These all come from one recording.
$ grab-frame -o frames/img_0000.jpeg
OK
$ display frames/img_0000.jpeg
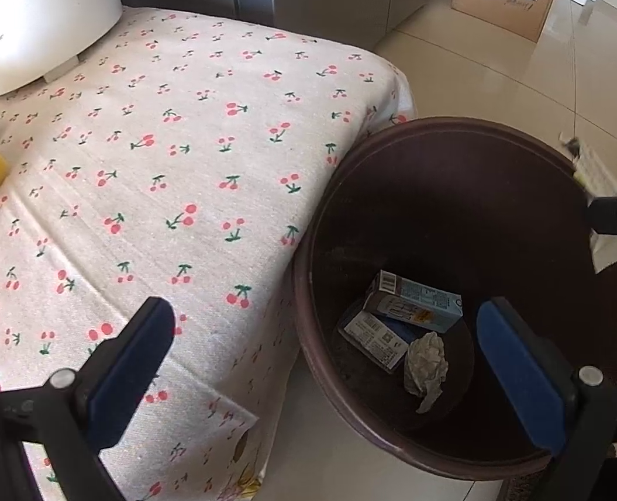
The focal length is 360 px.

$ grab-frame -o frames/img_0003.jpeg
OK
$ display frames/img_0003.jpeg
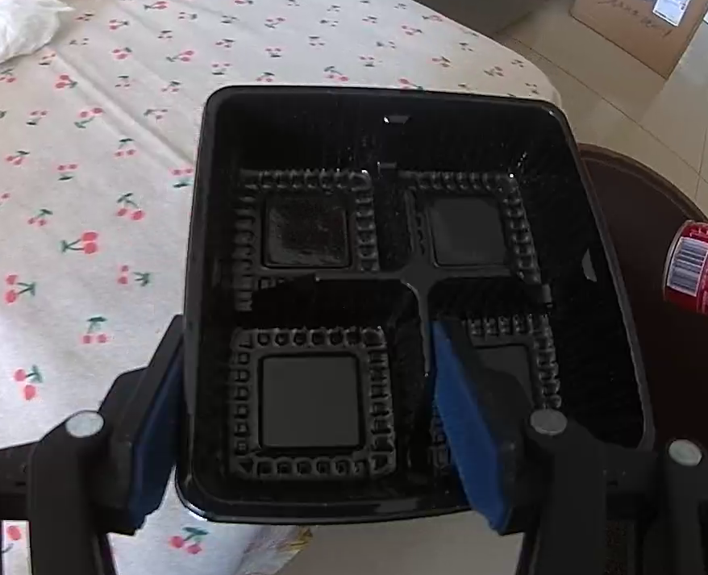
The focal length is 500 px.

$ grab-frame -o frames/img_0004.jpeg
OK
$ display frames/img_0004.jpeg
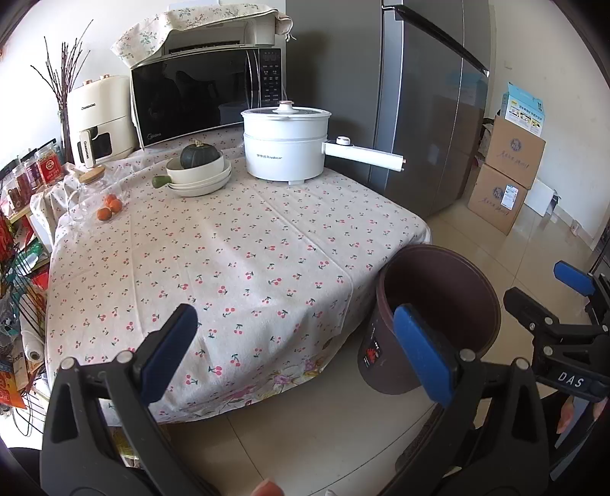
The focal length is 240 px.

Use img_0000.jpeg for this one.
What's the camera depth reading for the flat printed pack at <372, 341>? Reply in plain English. Around 17.2 inches.
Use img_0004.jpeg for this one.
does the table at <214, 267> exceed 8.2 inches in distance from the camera yes
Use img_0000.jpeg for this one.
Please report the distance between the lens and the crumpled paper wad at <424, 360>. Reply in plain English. About 15.5 inches from the camera.
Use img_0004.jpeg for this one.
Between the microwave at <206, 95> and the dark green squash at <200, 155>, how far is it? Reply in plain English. approx 8.2 inches
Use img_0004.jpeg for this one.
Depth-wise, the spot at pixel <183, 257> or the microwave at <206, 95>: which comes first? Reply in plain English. It looks like the spot at pixel <183, 257> is nearer.
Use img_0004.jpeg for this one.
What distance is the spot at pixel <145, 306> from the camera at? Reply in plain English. Approximately 11.2 inches.
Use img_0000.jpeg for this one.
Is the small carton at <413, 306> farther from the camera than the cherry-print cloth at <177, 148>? yes
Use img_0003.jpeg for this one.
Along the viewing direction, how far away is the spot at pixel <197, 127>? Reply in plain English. Depth: 9.4 inches.
